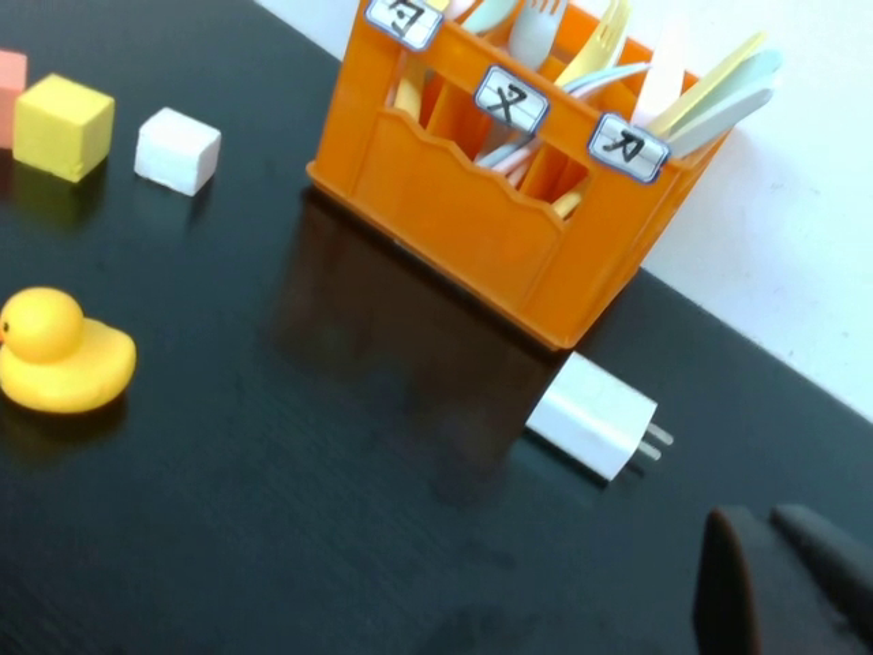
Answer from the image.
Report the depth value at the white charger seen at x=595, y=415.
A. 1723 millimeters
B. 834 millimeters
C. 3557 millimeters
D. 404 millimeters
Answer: D
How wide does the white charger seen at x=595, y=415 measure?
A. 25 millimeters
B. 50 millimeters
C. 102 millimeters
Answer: B
